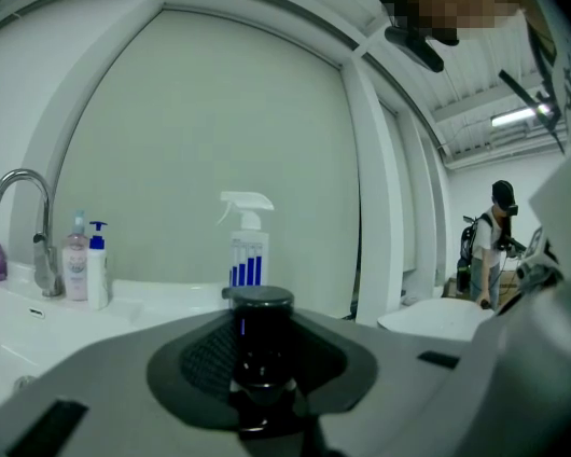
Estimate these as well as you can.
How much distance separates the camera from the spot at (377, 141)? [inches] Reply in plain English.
The spot at (377, 141) sits 37.3 in from the camera.
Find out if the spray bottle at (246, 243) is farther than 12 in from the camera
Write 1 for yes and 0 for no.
0
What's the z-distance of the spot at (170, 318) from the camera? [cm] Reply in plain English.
Along the camera's viewing axis, the spot at (170, 318) is 24.8 cm out.
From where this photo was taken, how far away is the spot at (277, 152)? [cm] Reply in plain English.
The distance from the camera to the spot at (277, 152) is 72.9 cm.
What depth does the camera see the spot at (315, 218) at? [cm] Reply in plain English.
The spot at (315, 218) has a depth from the camera of 82.7 cm.
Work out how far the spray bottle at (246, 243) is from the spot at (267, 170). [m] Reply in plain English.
The direct distance between the spray bottle at (246, 243) and the spot at (267, 170) works out to 0.544 m.
